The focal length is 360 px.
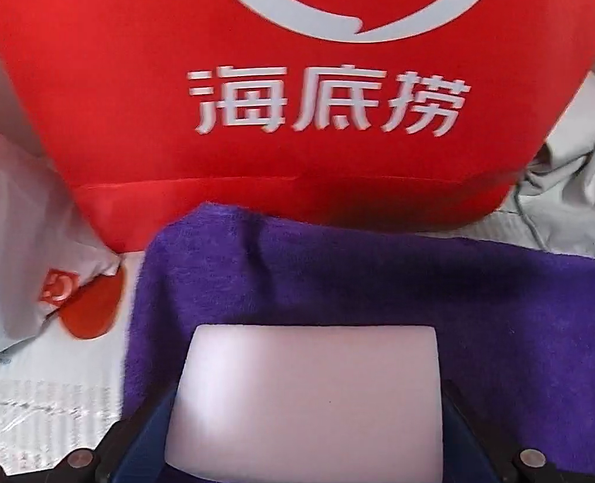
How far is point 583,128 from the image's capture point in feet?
0.493

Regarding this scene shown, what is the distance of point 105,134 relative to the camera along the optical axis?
11.4cm

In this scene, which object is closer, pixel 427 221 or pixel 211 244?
pixel 211 244

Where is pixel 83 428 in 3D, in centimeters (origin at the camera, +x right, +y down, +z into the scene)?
(-9.8, 8.0, 12.4)

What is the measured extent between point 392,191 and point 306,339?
84 millimetres

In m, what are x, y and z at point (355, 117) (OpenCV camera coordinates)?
(0.020, -0.044, 0.121)

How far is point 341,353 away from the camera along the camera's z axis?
0.325ft

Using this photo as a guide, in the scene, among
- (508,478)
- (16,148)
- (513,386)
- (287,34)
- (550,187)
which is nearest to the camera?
(508,478)

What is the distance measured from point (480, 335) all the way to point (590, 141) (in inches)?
5.22

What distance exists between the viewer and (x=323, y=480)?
0.077 metres

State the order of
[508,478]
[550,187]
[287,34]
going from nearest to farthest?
[508,478] → [287,34] → [550,187]

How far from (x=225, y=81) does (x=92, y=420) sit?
147mm

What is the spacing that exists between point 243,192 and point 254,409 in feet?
0.287

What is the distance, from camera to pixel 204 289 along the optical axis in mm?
131

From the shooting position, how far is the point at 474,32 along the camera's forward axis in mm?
93

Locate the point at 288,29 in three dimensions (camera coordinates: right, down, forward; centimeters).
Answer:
(-0.3, -6.2, 9.1)

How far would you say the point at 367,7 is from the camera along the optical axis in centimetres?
8.6

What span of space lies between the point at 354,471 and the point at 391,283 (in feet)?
0.300

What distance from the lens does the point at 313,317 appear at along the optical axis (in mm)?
155

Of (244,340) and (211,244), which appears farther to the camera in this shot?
(211,244)

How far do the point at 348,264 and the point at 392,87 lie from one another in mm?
73

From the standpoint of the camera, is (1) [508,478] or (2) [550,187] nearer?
(1) [508,478]

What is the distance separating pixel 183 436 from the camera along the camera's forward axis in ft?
0.292
